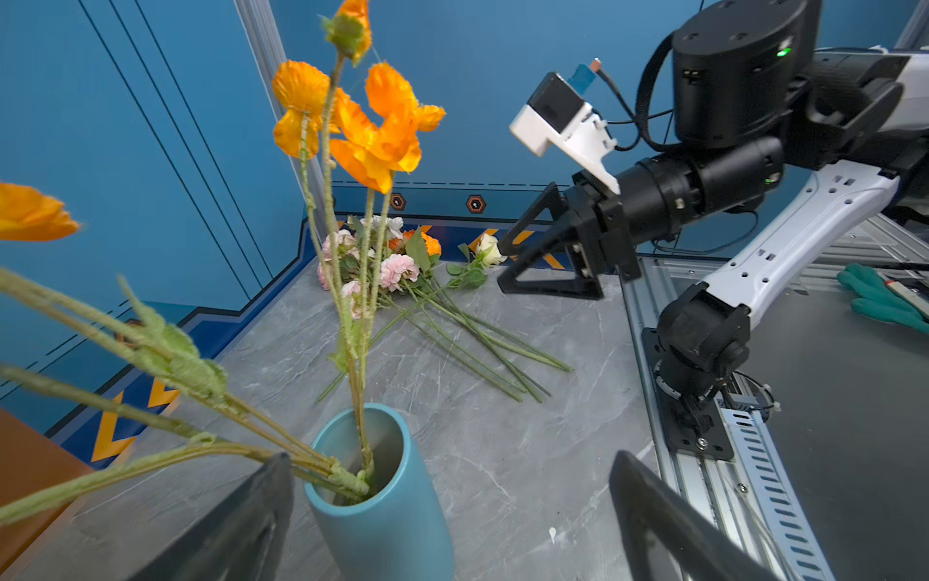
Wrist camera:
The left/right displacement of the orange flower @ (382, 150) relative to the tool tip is 4 cm left.
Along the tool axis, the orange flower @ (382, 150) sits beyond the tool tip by 16 cm.
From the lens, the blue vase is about 21 cm away.
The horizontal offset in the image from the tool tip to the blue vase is 4 cm left.
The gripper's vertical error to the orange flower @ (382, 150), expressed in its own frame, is 7 cm up.
